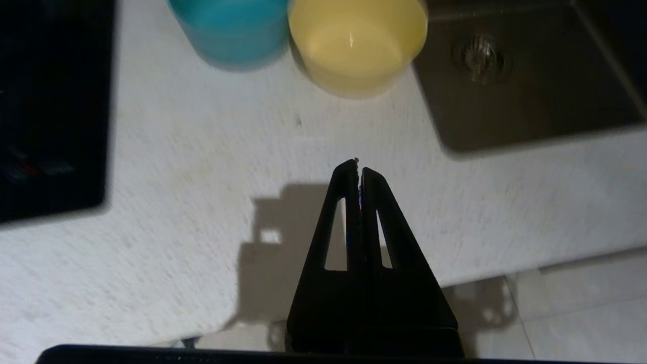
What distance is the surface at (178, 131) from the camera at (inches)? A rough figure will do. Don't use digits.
twelve inches

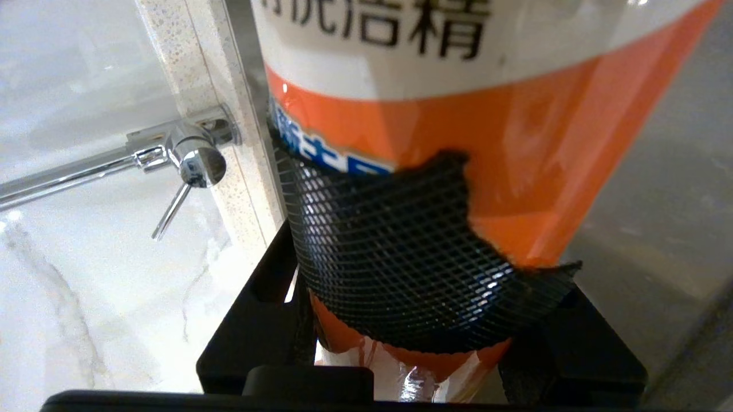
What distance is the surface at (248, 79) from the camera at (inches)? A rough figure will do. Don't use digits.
fifteen inches

